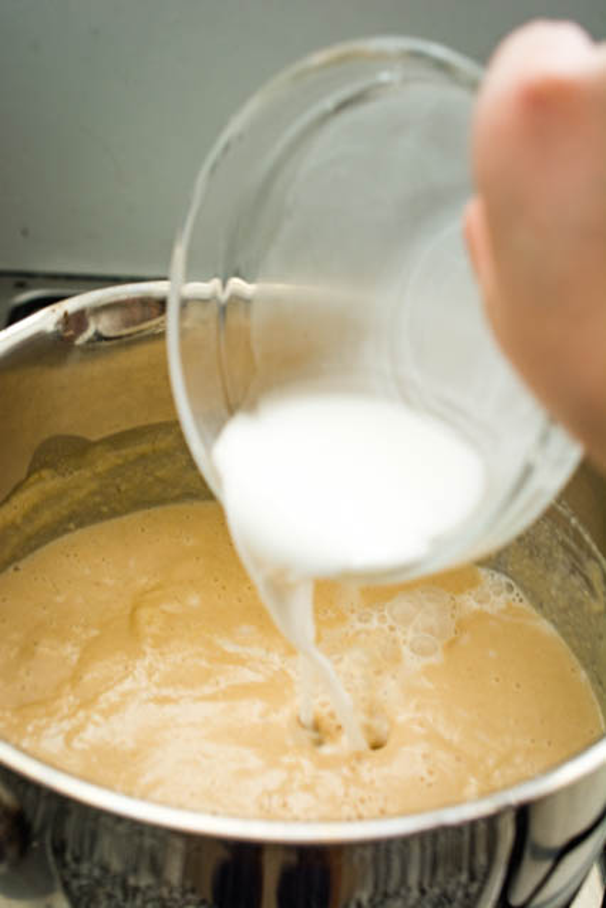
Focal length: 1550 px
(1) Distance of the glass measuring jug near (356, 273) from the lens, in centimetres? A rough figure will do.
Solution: Somewhere near 40 centimetres.
